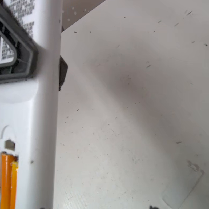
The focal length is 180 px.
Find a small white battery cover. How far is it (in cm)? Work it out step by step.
Location: (182, 186)
Endpoints: (166, 204), (196, 164)
Span in pixels = sqrt((196 - 166)**2 + (204 - 164)**2) = 50 px
Physical span ~ 6.7 cm
Distance from the camera = focal length * physical span / span in pixels = 180 * 6.7 / 50 = 24.1 cm
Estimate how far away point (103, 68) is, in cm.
40.1
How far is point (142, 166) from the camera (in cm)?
27.7
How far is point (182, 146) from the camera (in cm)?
27.1
